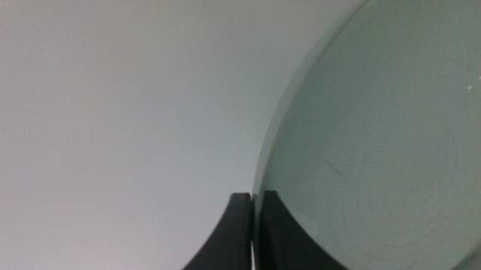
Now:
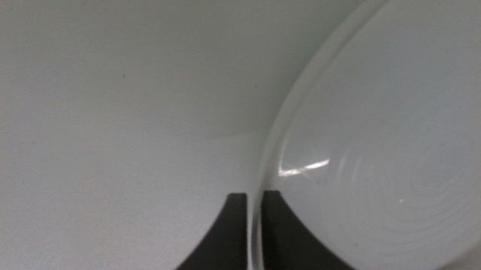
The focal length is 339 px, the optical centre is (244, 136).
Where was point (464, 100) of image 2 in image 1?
out of view
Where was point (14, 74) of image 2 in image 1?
out of view
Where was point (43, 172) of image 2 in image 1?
[290, 66]
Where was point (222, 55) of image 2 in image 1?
out of view
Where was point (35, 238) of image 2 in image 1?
[272, 120]
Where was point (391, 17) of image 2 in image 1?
out of view
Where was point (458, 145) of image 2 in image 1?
out of view
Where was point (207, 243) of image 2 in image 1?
on the gripper
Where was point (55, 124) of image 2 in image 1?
[307, 27]
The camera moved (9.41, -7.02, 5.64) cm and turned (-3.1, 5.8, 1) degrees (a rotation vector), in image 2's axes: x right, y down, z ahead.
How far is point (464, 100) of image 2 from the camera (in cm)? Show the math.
In image 1: out of view, so can't triangulate
Estimated depth ≈ 14.3 cm
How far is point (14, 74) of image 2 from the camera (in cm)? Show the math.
In image 1: out of view, so can't triangulate
Estimated depth ≈ 13.3 cm
